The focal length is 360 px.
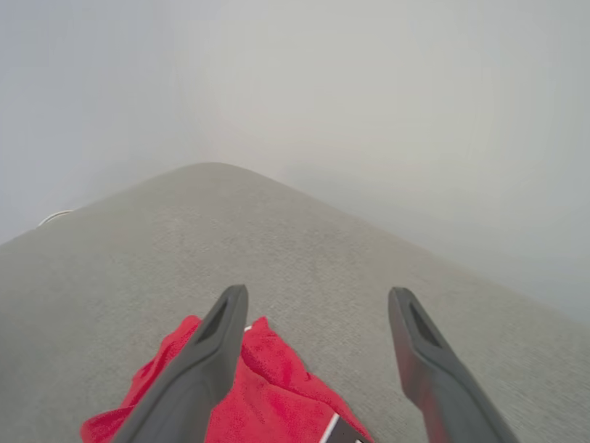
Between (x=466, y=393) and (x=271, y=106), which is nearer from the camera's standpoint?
(x=466, y=393)

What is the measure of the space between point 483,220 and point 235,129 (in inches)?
22.90

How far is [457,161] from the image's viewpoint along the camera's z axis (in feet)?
1.696

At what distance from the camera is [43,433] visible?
0.292m

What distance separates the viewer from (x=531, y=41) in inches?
14.54

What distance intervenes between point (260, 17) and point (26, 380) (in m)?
0.623

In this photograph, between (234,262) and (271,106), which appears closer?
(234,262)

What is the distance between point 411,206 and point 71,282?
1.687 ft

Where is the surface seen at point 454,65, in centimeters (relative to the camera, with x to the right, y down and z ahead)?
(20.3, -19.7, 44.5)

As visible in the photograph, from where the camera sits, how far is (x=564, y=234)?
46.1 cm

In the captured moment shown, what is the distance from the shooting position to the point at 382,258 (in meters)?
0.410

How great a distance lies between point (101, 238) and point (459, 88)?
1.704 feet

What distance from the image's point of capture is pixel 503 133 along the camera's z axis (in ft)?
1.480

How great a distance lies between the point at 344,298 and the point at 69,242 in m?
0.391

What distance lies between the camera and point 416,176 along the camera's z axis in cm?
57.9

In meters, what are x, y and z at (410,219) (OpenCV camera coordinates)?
(0.208, -0.003, 0.632)

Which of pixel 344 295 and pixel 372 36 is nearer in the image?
pixel 344 295

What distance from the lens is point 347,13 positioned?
1.673 feet

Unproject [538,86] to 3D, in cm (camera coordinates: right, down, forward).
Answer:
(27.7, -15.4, 39.1)

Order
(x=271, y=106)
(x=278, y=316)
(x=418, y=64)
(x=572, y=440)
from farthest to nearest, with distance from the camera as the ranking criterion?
(x=271, y=106) > (x=418, y=64) > (x=278, y=316) > (x=572, y=440)

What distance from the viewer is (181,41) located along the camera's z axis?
83.0cm

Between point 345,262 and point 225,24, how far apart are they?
56.6 cm

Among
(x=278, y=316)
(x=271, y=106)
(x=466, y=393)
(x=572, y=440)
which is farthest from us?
(x=271, y=106)
